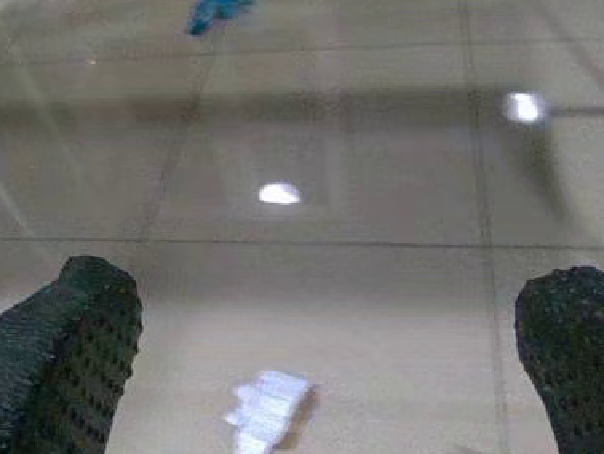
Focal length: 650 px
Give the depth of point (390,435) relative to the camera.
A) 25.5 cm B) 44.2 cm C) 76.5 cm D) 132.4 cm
C)
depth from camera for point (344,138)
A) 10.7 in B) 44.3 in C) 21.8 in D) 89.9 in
B)
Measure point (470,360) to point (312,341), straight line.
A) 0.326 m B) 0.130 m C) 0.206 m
C)
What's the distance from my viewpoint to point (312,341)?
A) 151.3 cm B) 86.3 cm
B)
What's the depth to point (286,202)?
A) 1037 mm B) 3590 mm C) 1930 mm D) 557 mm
A)
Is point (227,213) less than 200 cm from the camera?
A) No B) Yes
B)
